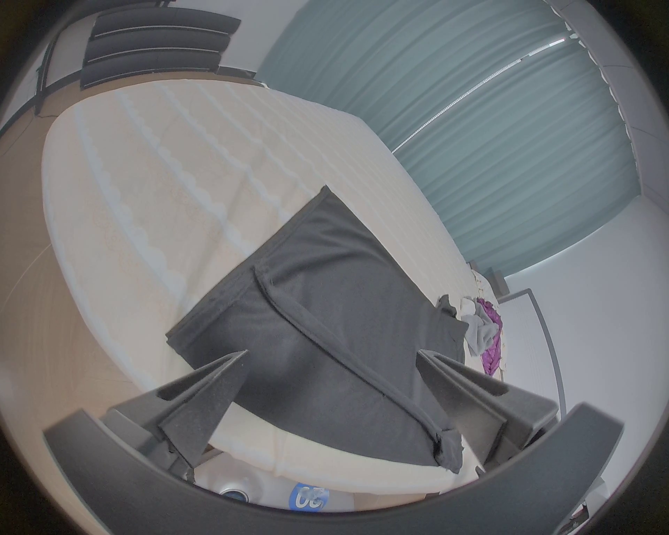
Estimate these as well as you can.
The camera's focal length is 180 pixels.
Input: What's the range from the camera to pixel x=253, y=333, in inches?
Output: 5.6 in
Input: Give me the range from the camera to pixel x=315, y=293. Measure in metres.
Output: 0.203 m
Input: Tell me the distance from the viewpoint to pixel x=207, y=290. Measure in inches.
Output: 5.3 in
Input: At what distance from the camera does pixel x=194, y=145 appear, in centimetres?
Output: 17.0 cm
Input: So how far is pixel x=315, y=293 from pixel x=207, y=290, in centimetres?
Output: 11.1 cm
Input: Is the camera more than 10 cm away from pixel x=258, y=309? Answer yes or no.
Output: Yes
